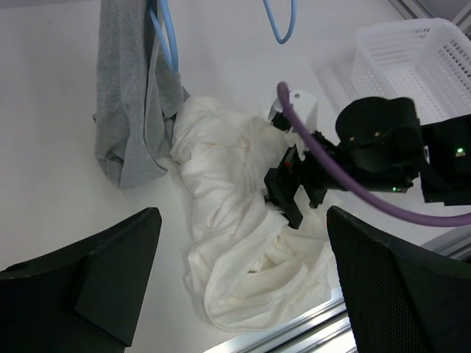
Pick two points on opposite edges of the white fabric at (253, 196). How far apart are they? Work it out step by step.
True size: about 33.5 cm
Opposite edges: (243, 114), (269, 327)
Apparent size = sqrt((269 - 243)^2 + (327 - 114)^2) = 215 px
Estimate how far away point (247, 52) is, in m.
0.62
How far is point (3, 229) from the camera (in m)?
0.40
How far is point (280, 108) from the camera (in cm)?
32.5
